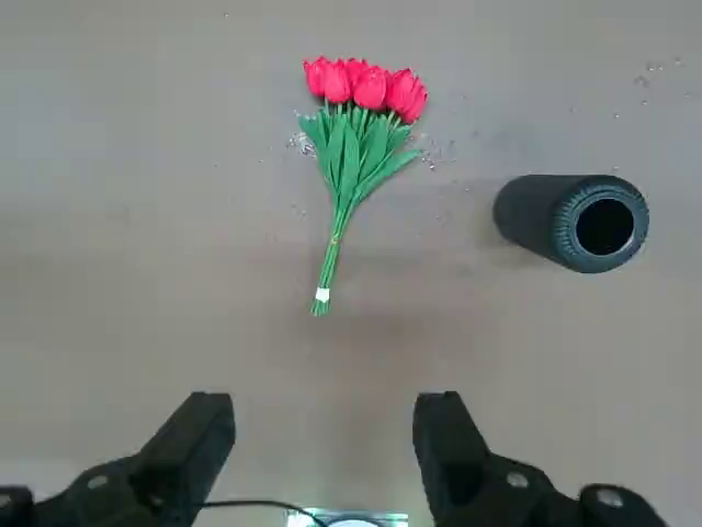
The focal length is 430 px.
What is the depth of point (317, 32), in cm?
53.6
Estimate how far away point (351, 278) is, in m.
0.607
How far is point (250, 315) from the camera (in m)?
0.622
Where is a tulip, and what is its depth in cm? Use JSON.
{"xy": [369, 92], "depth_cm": 52.1}
